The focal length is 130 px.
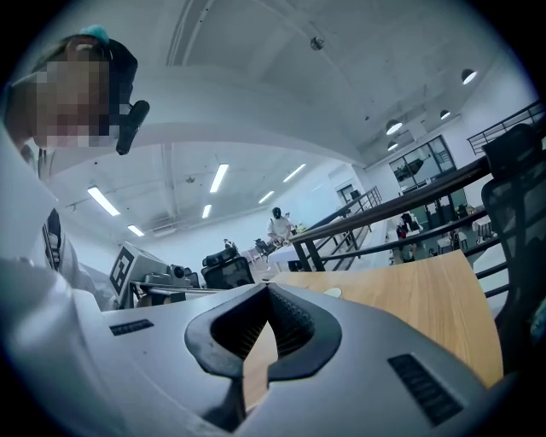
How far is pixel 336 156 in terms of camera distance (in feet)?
9.23

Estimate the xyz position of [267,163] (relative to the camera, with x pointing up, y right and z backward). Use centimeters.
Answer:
(192.8, -13.8, -428.6)

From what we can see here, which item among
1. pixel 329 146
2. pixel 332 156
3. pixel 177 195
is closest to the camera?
pixel 329 146

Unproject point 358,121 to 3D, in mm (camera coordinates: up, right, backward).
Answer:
(2803, 2518, -2773)

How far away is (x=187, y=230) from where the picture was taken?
15.796 ft

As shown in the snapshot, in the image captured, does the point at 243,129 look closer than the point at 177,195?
Yes

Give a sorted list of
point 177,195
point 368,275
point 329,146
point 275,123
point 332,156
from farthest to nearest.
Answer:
1. point 177,195
2. point 332,156
3. point 329,146
4. point 275,123
5. point 368,275

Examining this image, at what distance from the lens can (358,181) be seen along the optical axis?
3978 millimetres

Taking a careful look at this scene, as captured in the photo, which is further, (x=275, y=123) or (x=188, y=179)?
(x=188, y=179)

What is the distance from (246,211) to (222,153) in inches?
123.15

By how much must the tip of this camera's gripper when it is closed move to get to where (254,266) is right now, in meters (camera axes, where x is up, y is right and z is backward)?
(-1.880, -0.667, -4.882)

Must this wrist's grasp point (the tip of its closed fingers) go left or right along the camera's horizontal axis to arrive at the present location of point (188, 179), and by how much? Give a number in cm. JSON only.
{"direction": "left", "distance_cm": 179.7}

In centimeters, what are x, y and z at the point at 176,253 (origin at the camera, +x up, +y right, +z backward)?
(-138.0, -373.1, -429.9)

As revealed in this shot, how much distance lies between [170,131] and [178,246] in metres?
5.03

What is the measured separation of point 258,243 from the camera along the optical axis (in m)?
4.93

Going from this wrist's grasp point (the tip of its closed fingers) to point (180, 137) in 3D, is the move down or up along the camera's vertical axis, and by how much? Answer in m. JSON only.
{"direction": "up", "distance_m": 0.747}

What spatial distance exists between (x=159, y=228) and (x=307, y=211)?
19.751ft

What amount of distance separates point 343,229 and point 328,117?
317.9 centimetres

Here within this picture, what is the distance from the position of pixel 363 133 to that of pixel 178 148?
545.6cm

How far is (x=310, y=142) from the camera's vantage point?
1851 mm

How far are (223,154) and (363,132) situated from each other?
179.97 inches

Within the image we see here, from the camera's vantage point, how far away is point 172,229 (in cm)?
455.1

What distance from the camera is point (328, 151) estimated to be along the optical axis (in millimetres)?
2404

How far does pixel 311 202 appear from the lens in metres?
4.93

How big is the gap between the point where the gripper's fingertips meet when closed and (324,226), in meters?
0.84

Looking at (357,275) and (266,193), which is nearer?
(357,275)

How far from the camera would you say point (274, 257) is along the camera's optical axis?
2.19m
